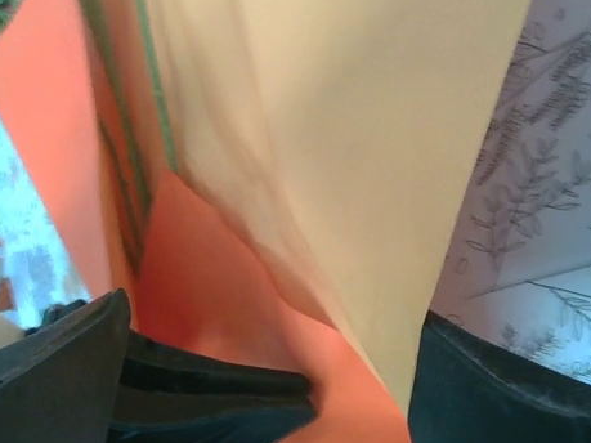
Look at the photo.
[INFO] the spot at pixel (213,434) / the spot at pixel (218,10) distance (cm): 19.6
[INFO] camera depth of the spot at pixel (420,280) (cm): 18.4
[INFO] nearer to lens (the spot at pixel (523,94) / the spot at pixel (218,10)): spot at pixel (523,94)
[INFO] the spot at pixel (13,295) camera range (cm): 79.7
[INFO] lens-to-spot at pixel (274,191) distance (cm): 23.3
